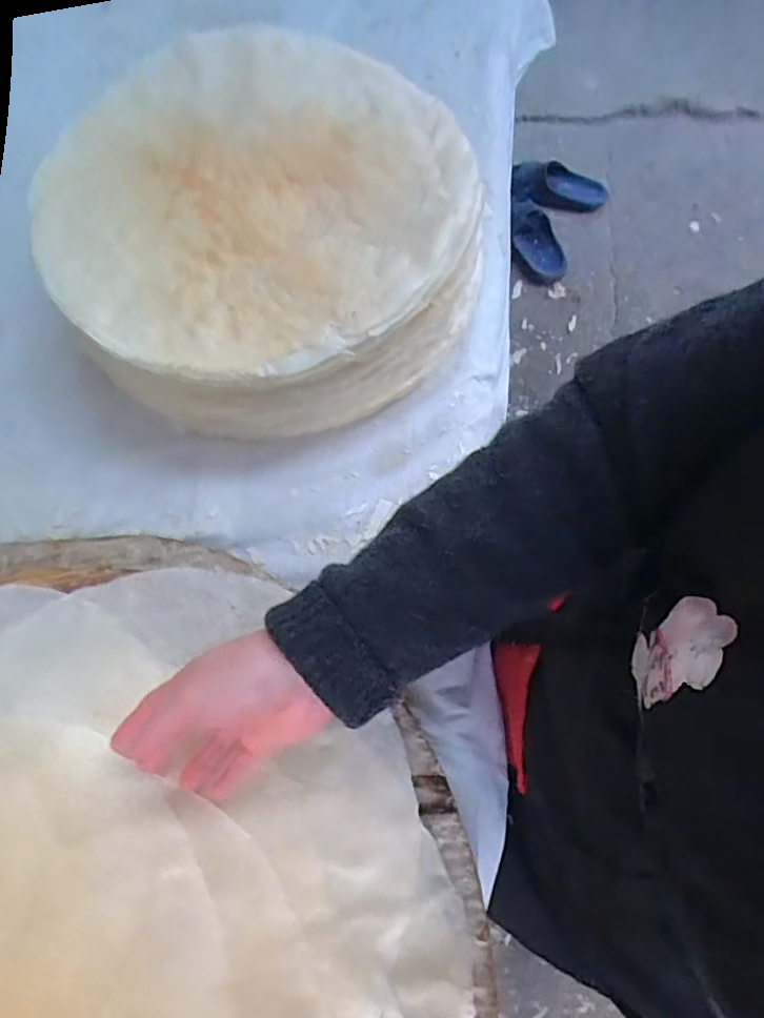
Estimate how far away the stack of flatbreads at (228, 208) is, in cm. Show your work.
Opposite edges: (31, 231), (482, 231)
Actual size ≈ 39.7 cm
Apparent size = 482 − 31 = 451 px
Focal length ≈ 610 px
Depth = focal length × actual size / apparent size = 610 × 39.7 / 451 = 53.7 cm
